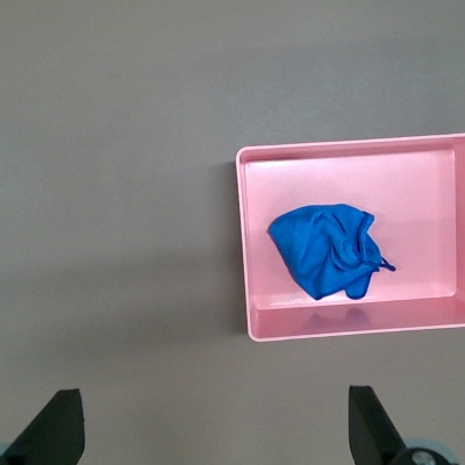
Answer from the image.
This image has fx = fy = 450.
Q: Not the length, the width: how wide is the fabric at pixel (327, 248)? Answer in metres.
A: 0.122
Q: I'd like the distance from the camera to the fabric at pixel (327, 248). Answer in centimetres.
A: 61.6
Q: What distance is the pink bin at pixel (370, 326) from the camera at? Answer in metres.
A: 0.592
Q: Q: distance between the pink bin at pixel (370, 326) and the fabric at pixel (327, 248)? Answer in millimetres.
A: 117
